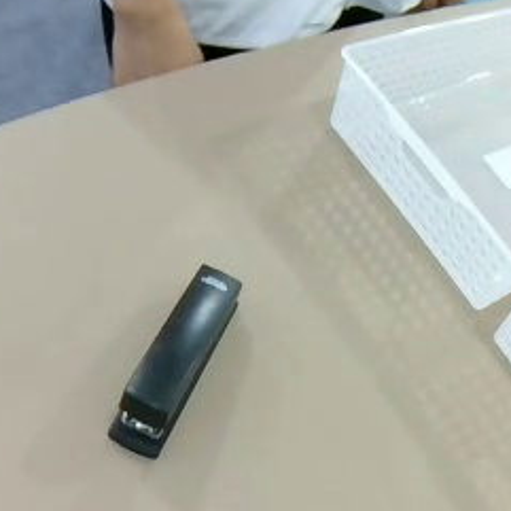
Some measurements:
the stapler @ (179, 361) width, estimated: 3 cm
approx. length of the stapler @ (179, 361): 12 cm
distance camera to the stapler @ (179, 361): 42 cm
